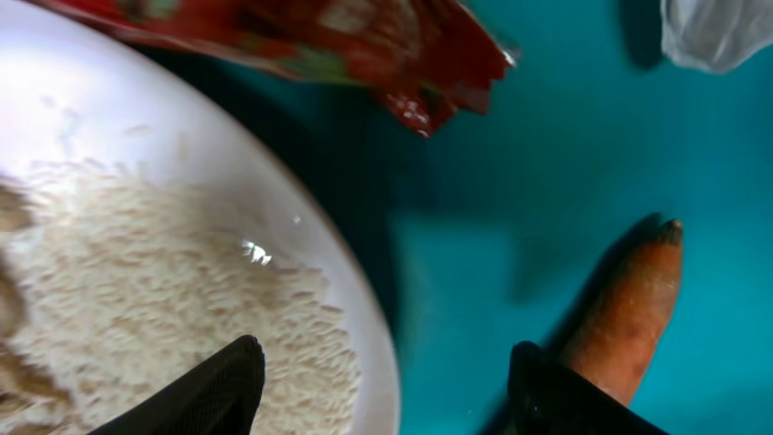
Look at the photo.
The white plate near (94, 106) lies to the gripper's left.
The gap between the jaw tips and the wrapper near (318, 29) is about 7 cm.
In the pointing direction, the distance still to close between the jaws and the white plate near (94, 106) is 2 cm.
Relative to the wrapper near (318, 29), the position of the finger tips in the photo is lower.
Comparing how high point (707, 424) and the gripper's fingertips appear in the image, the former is lower.
